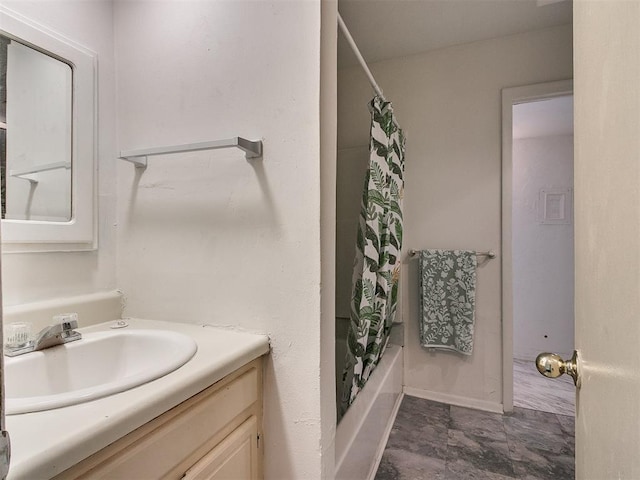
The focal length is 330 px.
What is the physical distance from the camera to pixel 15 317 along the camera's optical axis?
0.89 metres

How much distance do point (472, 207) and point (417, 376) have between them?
3.92 feet

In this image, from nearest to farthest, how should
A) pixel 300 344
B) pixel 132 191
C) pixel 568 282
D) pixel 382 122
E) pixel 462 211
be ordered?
pixel 300 344 → pixel 132 191 → pixel 382 122 → pixel 462 211 → pixel 568 282

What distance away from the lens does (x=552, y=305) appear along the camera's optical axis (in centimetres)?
299

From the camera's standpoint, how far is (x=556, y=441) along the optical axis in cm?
176

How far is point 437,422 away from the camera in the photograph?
1939mm

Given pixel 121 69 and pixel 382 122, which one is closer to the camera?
pixel 121 69

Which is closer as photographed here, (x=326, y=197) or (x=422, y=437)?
(x=326, y=197)

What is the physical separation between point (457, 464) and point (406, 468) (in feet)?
0.83

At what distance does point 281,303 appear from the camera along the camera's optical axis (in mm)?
972

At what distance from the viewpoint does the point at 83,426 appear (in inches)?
20.3

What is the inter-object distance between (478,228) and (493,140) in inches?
22.0

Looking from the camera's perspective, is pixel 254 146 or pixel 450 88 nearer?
pixel 254 146

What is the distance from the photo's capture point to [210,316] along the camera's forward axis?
1.07 meters

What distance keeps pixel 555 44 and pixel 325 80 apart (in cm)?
183

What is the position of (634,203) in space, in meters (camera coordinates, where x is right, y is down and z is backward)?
(0.32, -0.04, -0.34)

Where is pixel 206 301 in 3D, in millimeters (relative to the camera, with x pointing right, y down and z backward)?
(-371, 201, -1077)

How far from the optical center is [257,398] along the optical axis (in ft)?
3.13

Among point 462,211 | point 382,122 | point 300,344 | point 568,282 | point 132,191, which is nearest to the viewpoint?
point 300,344

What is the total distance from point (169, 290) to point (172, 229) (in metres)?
0.21

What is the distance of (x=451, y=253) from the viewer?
2.12m

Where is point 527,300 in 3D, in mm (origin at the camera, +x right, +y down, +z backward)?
(1941, 566, -3082)

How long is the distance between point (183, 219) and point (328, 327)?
2.00ft
